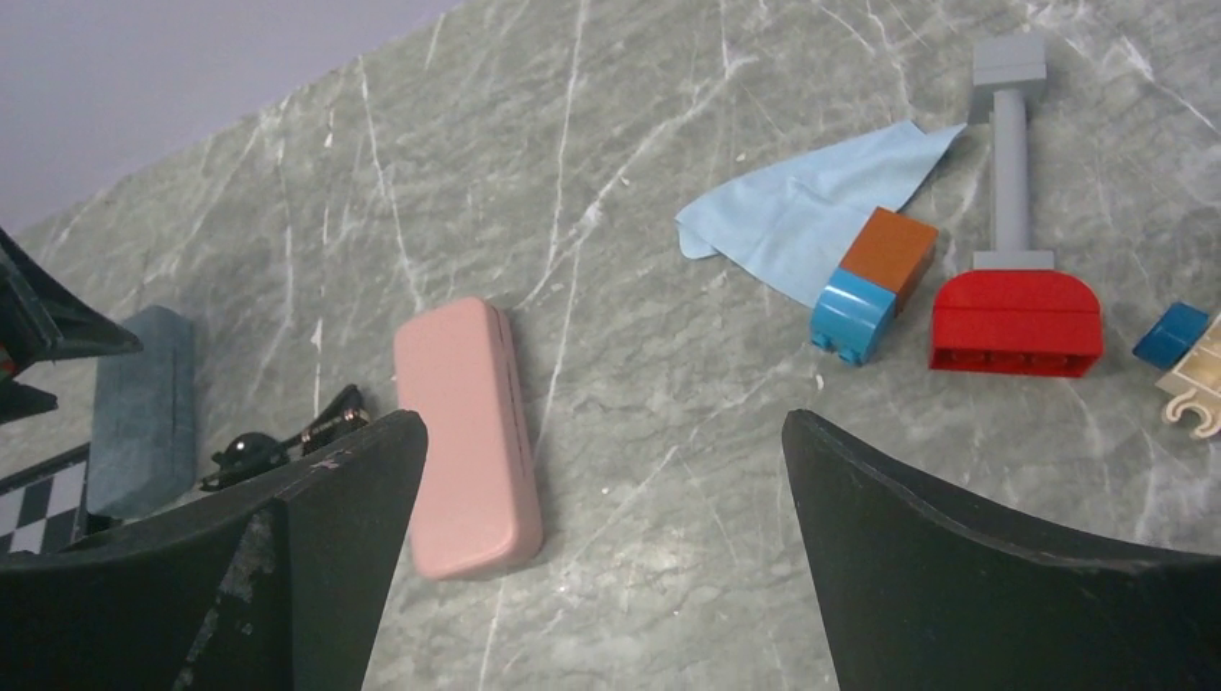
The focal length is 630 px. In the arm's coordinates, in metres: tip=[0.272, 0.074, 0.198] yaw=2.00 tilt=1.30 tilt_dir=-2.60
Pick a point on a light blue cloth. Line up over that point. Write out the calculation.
Light blue cloth: pixel (782, 219)
Spot straight below the gripper: (756, 519)
Offset right in the image ≈ 0.030 m
Offset up in the image ≈ 0.164 m
Image right, in the arm's axes = (cos(yaw), sin(yaw)) = (cos(2.00), sin(2.00)) = (-0.416, 0.909)
Image up, in the arm's axes = (-sin(yaw), cos(yaw)) = (-0.909, -0.416)
Move = offset right × image right + offset up × image up = 0.030 × (-0.416, 0.909) + 0.164 × (-0.909, -0.416) = (-0.162, -0.041) m
Target = tip + move = (0.272, 0.074) + (-0.162, -0.041) = (0.110, 0.033) m
Length of the move = √((-0.162)² + (-0.041)²) = 0.167 m
Already lined up (within 0.02 m)? 0.167 ≥ 0.02, so no
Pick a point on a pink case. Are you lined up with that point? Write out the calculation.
Pink case: pixel (477, 518)
Spot straight below the gripper: (756, 519)
Offset right in the image ≈ -0.143 m
Offset up in the image ≈ 0.004 m
Image right, in the arm's axes = (cos(yaw), sin(yaw)) = (cos(2.00), sin(2.00)) = (-0.416, 0.909)
Image up, in the arm's axes = (-sin(yaw), cos(yaw)) = (-0.909, -0.416)
Move = offset right × image right + offset up × image up = -0.143 × (-0.416, 0.909) + 0.004 × (-0.909, -0.416) = (0.056, -0.132) m
Target = tip + move = (0.272, 0.074) + (0.056, -0.132) = (0.328, -0.058) m
Length of the move = √(0.056² + (-0.132)²) = 0.143 m
Lined up (within 0.02 m)? 0.143 ≥ 0.02, so no
